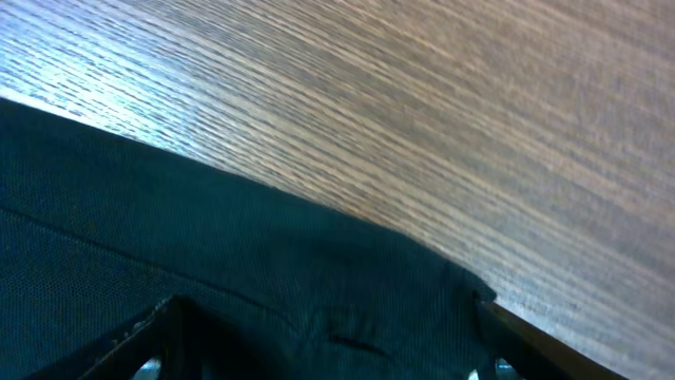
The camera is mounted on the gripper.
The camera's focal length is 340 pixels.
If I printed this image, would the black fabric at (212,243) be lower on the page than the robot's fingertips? No
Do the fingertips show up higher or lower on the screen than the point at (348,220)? Lower
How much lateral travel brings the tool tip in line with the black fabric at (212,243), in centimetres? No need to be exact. Left: 4 cm
